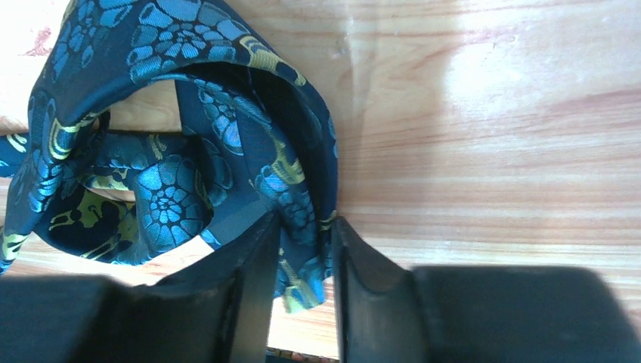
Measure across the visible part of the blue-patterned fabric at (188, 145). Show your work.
Actual size: about 11.9 cm
Opposite edges: (29, 125), (336, 165)
Apparent size = sqrt((336 - 29)^2 + (165 - 125)^2) = 310 px
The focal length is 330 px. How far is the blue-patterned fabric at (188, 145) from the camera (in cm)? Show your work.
Depth = focal length * actual size / apparent size = 330 * 11.9 / 310 = 12.7 cm
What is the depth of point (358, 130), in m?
0.13
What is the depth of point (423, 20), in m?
0.10
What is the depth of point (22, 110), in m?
0.17
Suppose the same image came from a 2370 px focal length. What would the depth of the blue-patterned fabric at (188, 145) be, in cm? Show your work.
Depth = focal length * actual size / apparent size = 2370 * 11.9 / 310 = 91.0 cm
